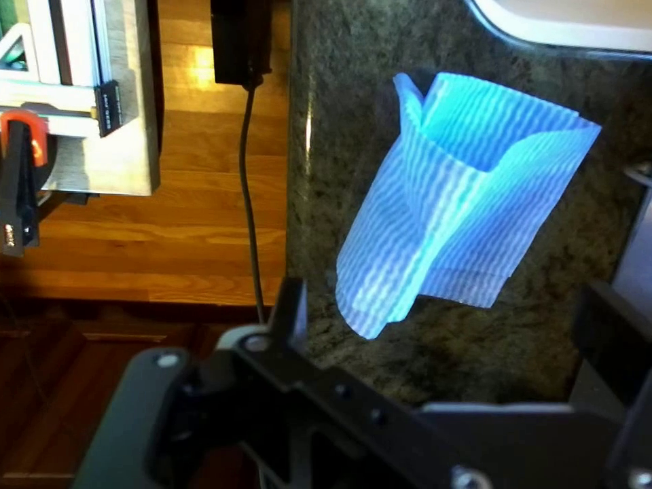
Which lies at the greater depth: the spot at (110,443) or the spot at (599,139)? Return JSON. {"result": "spot at (599,139)"}
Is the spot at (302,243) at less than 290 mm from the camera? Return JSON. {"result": false}
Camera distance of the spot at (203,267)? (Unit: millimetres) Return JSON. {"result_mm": 1447}
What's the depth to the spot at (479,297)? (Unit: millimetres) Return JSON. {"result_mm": 389}
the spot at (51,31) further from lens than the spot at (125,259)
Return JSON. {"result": false}
